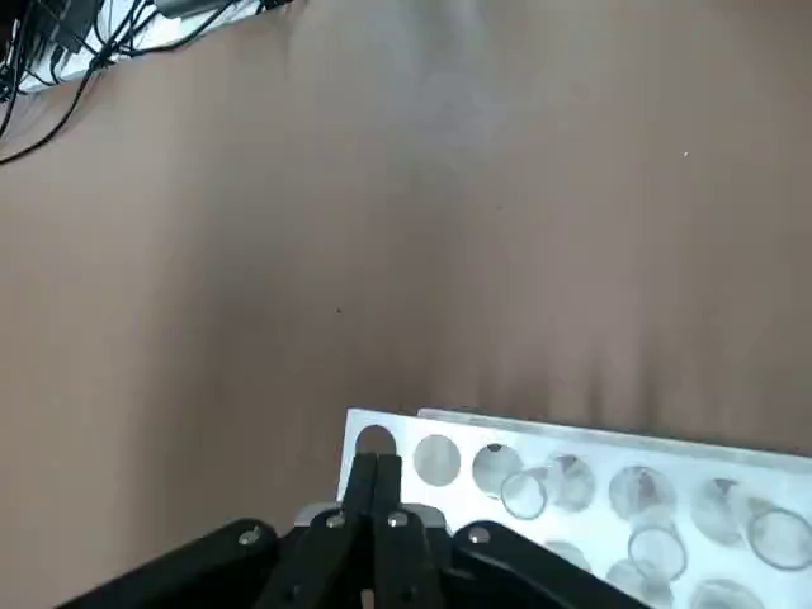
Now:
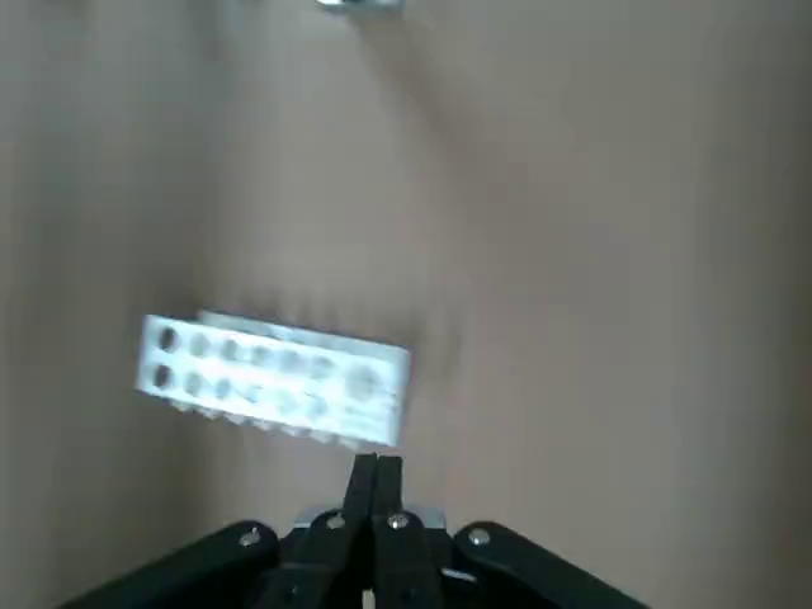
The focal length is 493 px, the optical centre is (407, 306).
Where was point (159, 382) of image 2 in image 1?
hidden
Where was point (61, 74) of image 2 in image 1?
[271, 118]
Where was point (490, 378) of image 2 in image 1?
out of view
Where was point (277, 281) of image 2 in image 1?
[583, 357]
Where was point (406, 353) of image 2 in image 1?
out of view
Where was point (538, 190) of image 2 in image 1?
out of view
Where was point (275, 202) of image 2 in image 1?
[570, 227]
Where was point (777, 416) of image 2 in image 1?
out of view
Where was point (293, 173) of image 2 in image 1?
[598, 178]
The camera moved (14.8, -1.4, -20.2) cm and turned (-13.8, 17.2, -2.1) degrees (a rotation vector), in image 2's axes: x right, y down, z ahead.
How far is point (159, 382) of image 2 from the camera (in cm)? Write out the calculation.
Same point in image 1: hidden, so can't triangulate
Depth ≈ 47.1 cm
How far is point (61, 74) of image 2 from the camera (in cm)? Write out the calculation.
Same point in image 1: (271, 118)
Lens distortion: small
Corrected for the turn = (271, 118) rotated by (13.8, -17.2, 2.1) degrees = (66, -91)
Parallax in y = -91 - 74 = -165 px
Pixels from centre = -91 - 306 = -397 px
Depth = (focal length * move down - pixels from centre * move ahead) / parallax = (493 * (-1.4) - (-397) * (-20.2)) / (-165) = (-690.2 - 8019.4) / (-165) = -8709.6 / (-165) = 52.8 cm
